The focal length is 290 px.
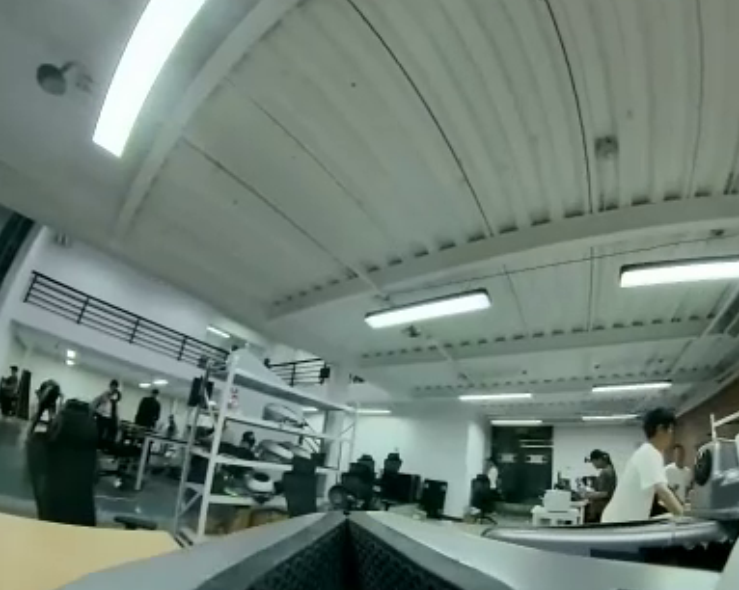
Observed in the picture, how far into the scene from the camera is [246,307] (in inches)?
127.27

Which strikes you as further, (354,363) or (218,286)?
(354,363)

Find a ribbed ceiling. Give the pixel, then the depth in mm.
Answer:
(491, 132), 1517 mm

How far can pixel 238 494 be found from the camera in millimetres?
2109

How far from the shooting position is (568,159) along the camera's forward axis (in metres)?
1.539

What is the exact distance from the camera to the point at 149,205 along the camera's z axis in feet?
6.842

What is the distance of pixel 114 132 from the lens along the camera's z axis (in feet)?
3.801

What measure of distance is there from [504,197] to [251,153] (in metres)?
1.611

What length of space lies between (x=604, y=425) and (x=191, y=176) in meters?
7.402

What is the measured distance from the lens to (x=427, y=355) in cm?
413.0

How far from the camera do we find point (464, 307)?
2.348m

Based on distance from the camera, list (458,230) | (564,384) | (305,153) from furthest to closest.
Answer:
(564,384) > (458,230) > (305,153)

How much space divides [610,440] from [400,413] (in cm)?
450.0

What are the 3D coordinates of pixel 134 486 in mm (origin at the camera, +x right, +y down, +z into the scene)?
(-2966, 2255, 2439)

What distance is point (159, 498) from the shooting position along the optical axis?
241.6 centimetres

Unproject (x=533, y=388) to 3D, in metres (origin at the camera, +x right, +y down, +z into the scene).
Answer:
(2.827, 1.469, 4.492)

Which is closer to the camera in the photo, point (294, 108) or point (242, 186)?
point (294, 108)

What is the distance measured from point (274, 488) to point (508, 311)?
3.101m
